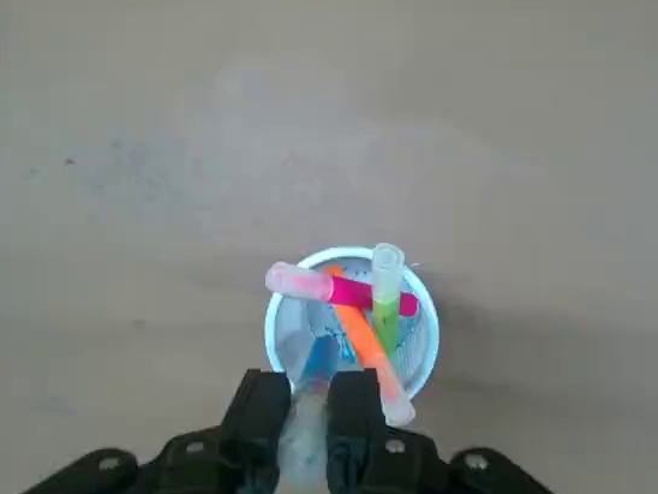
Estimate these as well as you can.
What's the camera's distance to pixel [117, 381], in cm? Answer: 35.9cm
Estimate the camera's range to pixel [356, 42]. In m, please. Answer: 0.332m
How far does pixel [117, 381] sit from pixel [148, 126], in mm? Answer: 196mm
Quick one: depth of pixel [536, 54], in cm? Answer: 31.6cm
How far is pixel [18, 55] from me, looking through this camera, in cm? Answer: 36.5cm
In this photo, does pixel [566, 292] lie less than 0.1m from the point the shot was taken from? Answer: no
